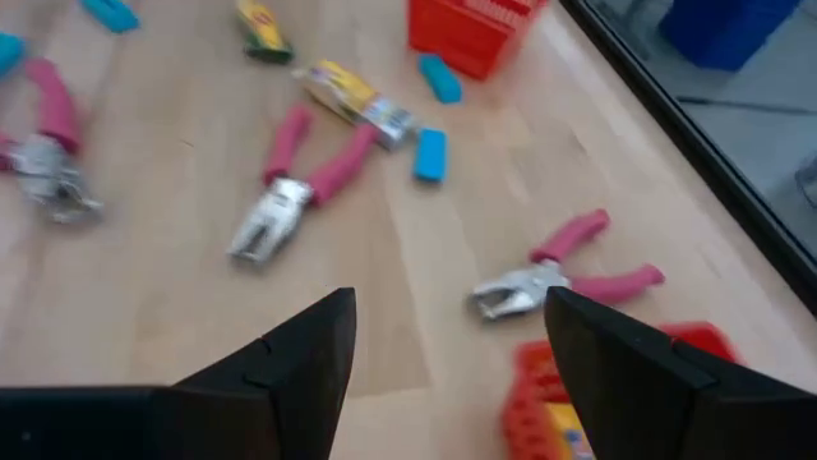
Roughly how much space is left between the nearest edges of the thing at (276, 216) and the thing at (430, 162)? Approx. 3.0 cm.
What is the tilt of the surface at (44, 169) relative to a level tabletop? Approx. 6 degrees.
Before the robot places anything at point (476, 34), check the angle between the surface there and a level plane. Approx. 77 degrees.
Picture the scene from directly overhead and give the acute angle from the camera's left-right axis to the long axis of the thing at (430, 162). Approx. 87 degrees.
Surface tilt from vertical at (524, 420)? Approx. 7 degrees.
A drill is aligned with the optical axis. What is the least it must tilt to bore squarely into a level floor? Approx. 40 degrees.
